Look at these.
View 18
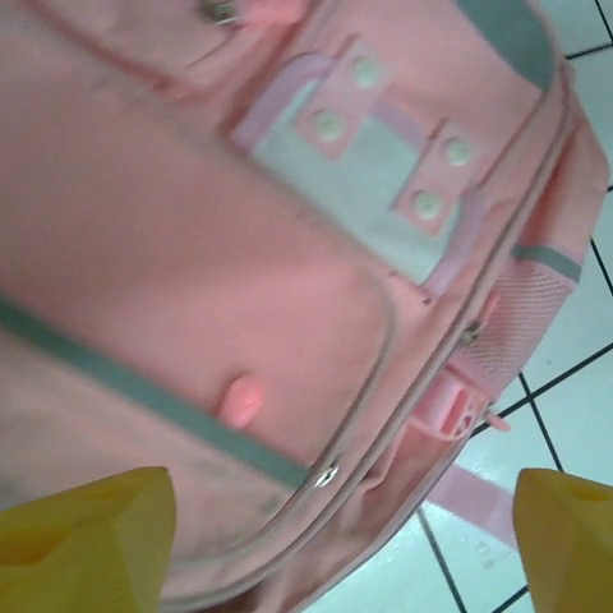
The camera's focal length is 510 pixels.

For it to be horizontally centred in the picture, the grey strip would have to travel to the right.
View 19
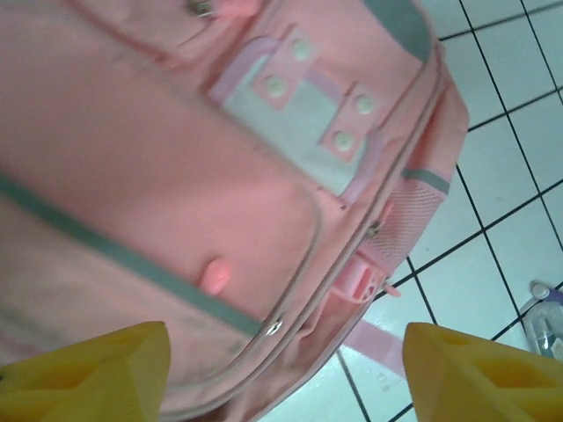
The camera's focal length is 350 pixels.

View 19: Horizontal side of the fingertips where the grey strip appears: left
